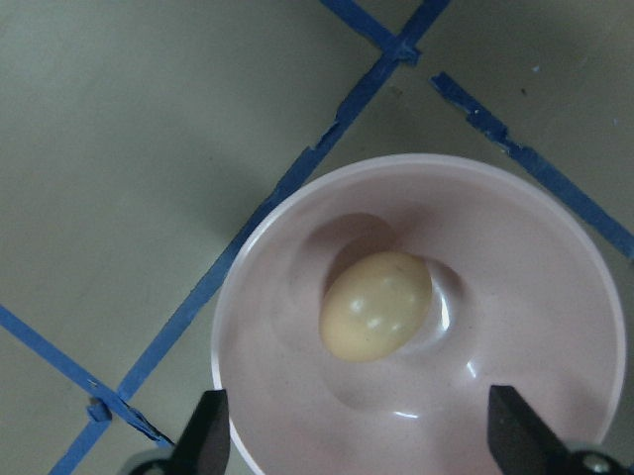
Does the egg seen at (x=374, y=307) measure less than 5 inches from side to side? Reply YES or NO.
Answer:
YES
I want to know how far the egg seen at (x=374, y=307) is from the camera. In inches, please. Leave out the unit.
Answer:
7.6
